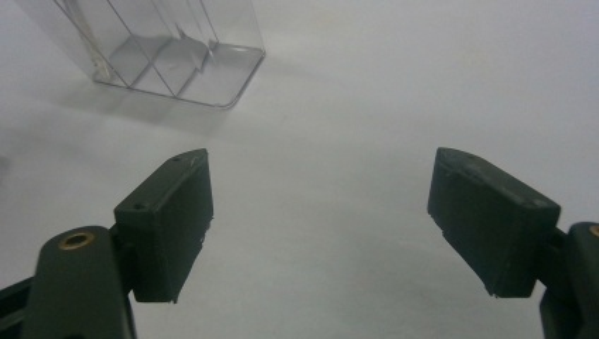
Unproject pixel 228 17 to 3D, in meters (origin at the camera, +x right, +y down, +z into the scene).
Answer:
(-0.040, -0.085, 0.171)

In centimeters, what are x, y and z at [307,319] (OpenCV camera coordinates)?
(0.3, 6.3, 12.7)

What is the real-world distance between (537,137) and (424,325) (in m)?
0.11

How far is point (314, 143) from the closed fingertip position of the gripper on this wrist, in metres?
0.06

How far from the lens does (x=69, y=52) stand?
0.674 feet

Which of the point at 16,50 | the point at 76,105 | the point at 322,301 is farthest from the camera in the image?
the point at 16,50

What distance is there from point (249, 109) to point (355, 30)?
0.10 metres

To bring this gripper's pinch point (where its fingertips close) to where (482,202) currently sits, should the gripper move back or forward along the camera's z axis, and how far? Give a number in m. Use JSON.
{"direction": "back", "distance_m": 0.036}

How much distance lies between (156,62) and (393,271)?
0.559ft

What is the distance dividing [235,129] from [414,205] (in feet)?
0.36

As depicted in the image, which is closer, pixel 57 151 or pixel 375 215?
pixel 375 215

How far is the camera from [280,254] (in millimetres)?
143

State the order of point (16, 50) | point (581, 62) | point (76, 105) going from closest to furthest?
point (581, 62) < point (76, 105) < point (16, 50)

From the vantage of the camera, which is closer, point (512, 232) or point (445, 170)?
point (512, 232)

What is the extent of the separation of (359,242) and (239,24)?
14.2 centimetres

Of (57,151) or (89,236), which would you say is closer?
(89,236)

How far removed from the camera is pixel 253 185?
164 millimetres

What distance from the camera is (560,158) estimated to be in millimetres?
148

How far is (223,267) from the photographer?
143 mm

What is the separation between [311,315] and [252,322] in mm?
25

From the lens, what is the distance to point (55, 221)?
0.17 meters

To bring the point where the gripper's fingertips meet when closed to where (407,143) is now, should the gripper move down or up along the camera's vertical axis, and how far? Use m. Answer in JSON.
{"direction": "up", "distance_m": 0.020}

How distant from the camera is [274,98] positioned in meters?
0.20

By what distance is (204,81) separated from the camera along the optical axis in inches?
7.31

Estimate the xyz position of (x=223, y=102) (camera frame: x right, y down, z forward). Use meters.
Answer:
(-0.048, -0.042, 0.195)

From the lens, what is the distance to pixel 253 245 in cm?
14.7

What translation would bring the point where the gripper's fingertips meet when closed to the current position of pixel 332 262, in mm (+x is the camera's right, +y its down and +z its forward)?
(6, 35, 25)
